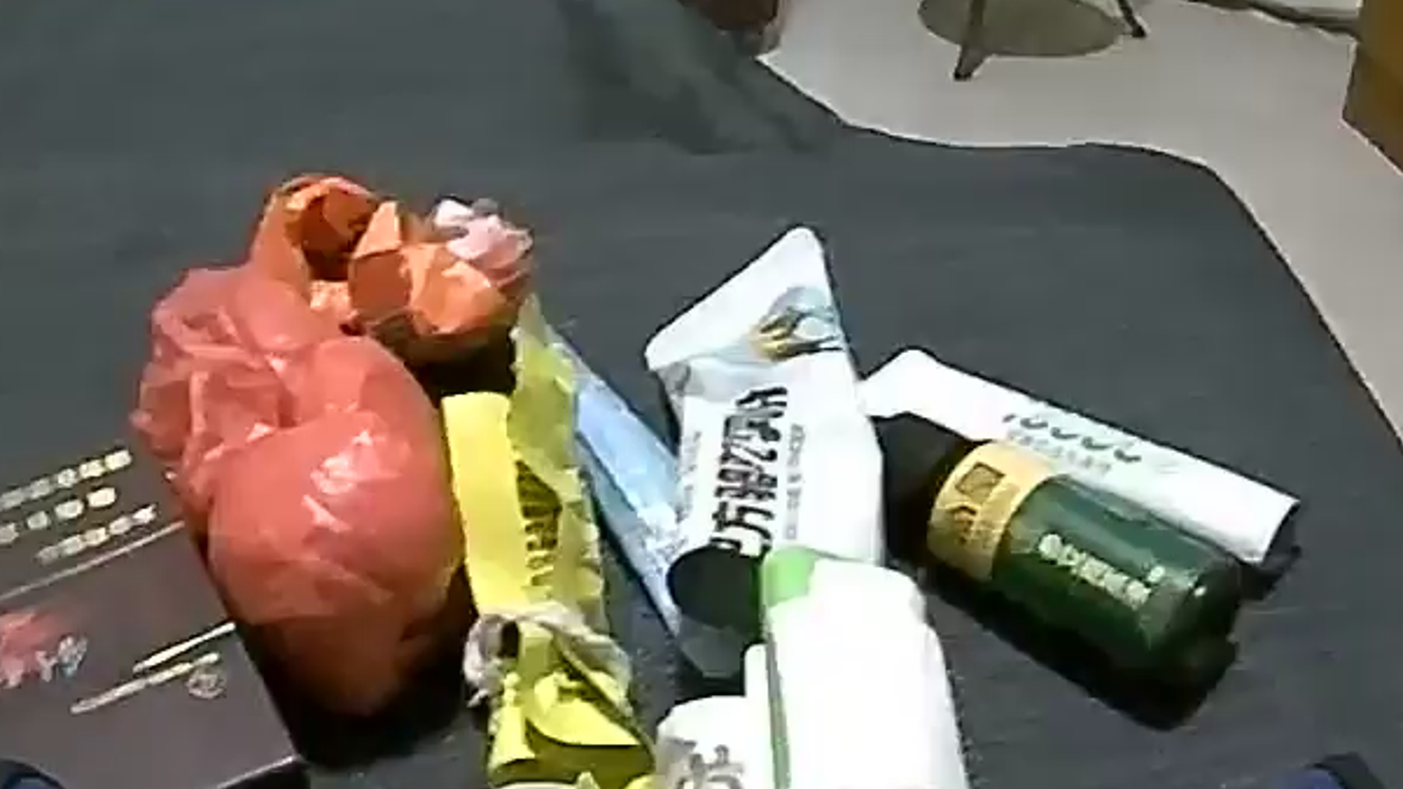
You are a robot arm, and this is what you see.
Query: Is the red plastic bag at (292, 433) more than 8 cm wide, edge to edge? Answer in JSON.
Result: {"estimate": false}
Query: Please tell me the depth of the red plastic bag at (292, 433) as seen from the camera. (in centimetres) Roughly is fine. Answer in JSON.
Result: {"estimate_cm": 20}
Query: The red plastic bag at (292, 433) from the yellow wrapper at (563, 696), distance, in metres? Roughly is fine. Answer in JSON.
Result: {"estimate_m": 0.05}
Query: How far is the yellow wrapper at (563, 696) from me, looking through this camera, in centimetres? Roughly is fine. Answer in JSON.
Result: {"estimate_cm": 18}
